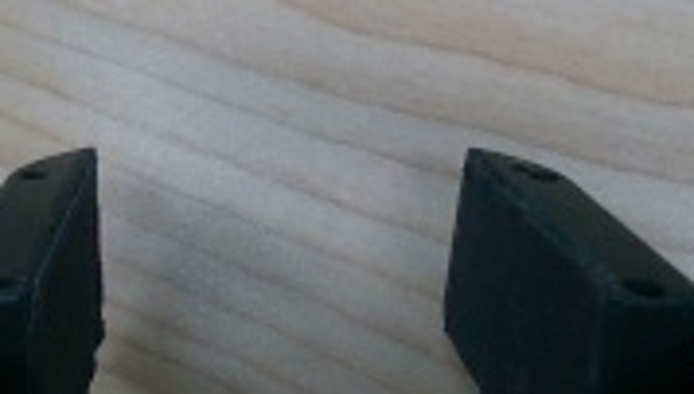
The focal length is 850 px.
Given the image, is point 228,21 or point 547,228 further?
point 228,21

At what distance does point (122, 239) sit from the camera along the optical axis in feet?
0.39

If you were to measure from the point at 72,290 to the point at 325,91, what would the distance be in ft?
0.19

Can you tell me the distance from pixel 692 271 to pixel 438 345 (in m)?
0.03

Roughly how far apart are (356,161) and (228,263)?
0.078 ft

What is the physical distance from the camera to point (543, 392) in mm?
80

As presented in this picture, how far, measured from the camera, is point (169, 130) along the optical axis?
12.6 cm

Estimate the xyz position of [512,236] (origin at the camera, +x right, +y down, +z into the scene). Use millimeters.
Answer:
(15, 4, 85)

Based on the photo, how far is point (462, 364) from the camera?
0.11 meters

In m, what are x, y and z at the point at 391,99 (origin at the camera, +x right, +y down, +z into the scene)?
(0.006, -0.014, 0.128)

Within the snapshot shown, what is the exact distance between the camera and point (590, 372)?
0.07 meters

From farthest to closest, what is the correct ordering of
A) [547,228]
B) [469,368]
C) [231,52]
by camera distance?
[231,52] > [469,368] > [547,228]

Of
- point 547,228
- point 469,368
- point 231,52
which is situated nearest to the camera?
point 547,228

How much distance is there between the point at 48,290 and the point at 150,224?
49 mm

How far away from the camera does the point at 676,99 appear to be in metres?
0.13

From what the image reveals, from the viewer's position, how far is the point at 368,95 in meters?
0.13

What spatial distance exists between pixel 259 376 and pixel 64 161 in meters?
0.04

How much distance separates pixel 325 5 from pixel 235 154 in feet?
0.10

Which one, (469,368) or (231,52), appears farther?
(231,52)

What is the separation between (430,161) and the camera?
124 millimetres

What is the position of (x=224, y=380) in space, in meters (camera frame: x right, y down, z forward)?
(-0.016, 0.024, 0.110)

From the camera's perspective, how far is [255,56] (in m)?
0.13
